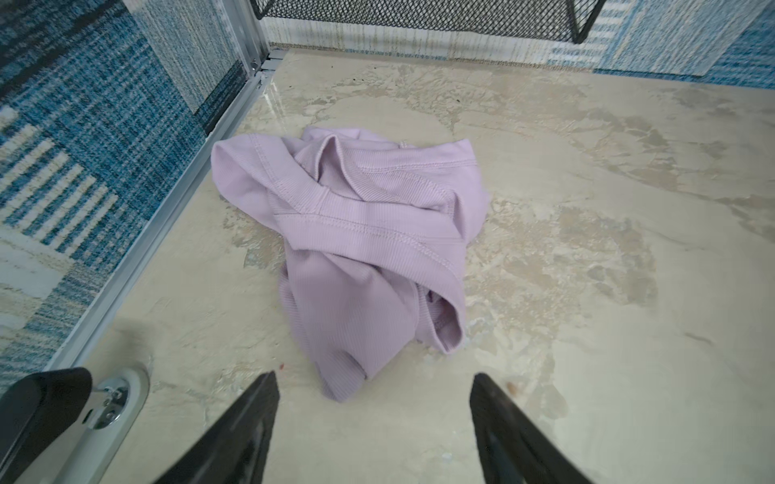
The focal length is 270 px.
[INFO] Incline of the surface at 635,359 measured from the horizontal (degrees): 0 deg
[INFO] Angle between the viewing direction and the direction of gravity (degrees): 29 deg
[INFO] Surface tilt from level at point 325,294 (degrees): 14 deg
